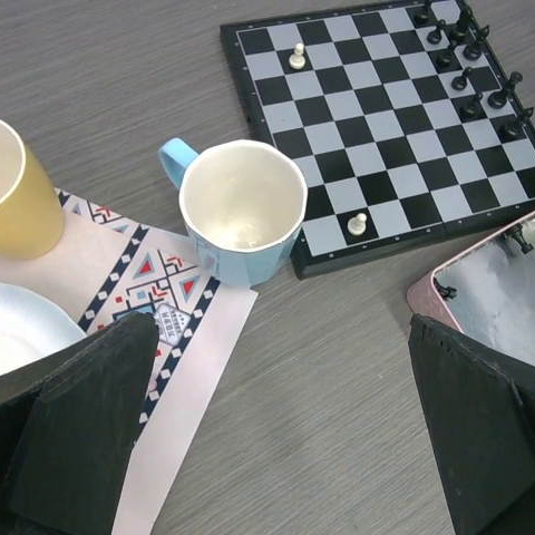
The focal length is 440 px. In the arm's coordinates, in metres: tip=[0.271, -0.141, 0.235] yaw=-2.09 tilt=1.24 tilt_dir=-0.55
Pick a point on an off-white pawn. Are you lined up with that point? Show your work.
Off-white pawn: pixel (297, 61)
Where the gripper would land if lowered straight down: (260, 389)
Gap right in the picture ~ 0.029 m
Gap up in the picture ~ 0.312 m
Picture right, in the arm's axes = (cos(yaw), sin(yaw)) = (cos(-2.09), sin(-2.09)) = (-0.496, -0.868)
Picture up, in the arm's axes = (-sin(yaw), cos(yaw)) = (0.868, -0.496)
Move = gap right * picture right + gap up * picture up = 0.029 * (-0.496, -0.868) + 0.312 * (0.868, -0.496) = (0.256, -0.180) m
New position = tip + move = (0.271, -0.141) + (0.256, -0.180) = (0.527, -0.321) m
Length of the move = sqrt(0.256**2 + (-0.180)**2) = 0.313 m
Lined up (within 0.02 m)? 0.313 >= 0.02, so no
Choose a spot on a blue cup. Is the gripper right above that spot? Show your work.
Blue cup: pixel (242, 190)
Where the gripper would land if lowered straight down: (260, 389)
Gap right in the picture ~ -0.019 m
Gap up in the picture ~ 0.144 m
Picture right, in the arm's axes = (cos(yaw), sin(yaw)) = (cos(-2.09), sin(-2.09)) = (-0.496, -0.868)
Picture up, in the arm's axes = (-sin(yaw), cos(yaw)) = (0.868, -0.496)
Move = gap right * picture right + gap up * picture up = -0.019 * (-0.496, -0.868) + 0.144 * (0.868, -0.496) = (0.134, -0.055) m
New position = tip + move = (0.271, -0.141) + (0.134, -0.055) = (0.405, -0.196) m
Length of the move = sqrt(0.134**2 + (-0.055)**2) = 0.145 m
Lined up (within 0.02 m)? 0.145 >= 0.02, so no
